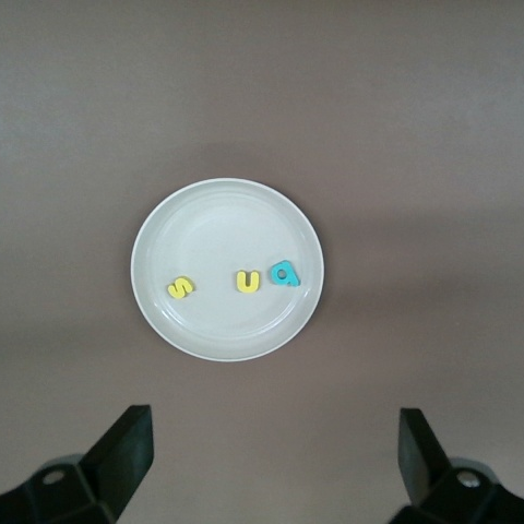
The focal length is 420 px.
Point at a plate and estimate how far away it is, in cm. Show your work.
Pixel: (228, 266)
Endpoints: (131, 269), (323, 269)
Size in pixels = 323 − 131 = 192 px
True size ≈ 19.9 cm
Distance from the camera = focal length × true size / size in pixels = 420 × 19.9 / 192 = 43.5 cm
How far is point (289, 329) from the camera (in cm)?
47.3
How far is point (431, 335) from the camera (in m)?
0.515
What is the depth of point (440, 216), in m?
0.482
